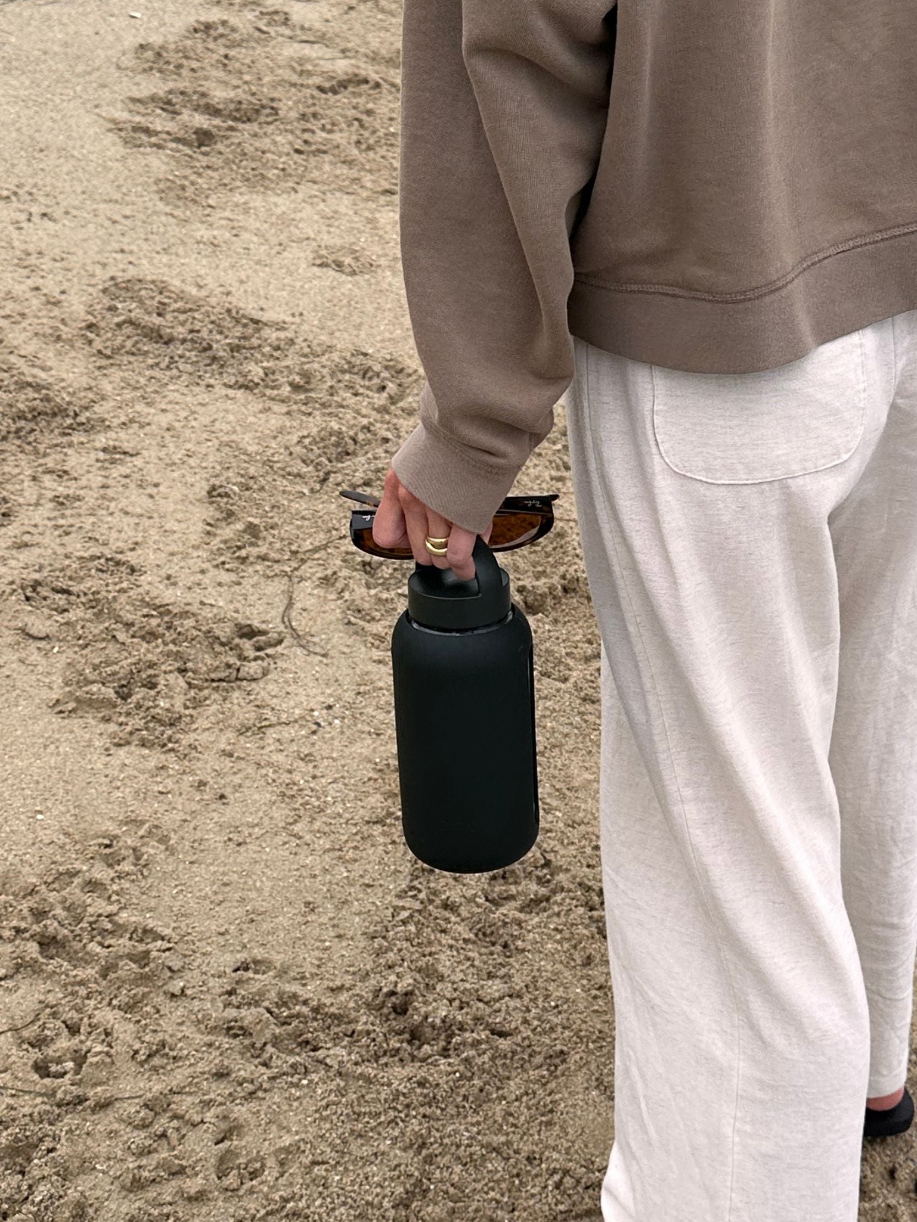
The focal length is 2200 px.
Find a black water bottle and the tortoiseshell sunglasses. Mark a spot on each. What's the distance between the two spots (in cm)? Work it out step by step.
Black water bottle: pixel (465, 719), depth: about 155.8 cm
Tortoiseshell sunglasses: pixel (504, 529), depth: about 153.7 cm
Gap across the image: about 13.6 cm
Depth gap = 155.8 - 153.7 = 2.1 cm
Straight-line distance = sqrt(gap across the image^2 + depth gap^2) = sqrt(13.6^2 + 2.1^2) = 13.8 cm
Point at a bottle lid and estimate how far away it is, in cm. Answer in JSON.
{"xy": [460, 594], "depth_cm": 151.5}
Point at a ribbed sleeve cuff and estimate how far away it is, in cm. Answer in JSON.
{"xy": [451, 479], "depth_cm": 139.7}
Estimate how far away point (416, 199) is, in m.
1.323
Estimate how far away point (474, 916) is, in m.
2.079
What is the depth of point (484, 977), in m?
2.011
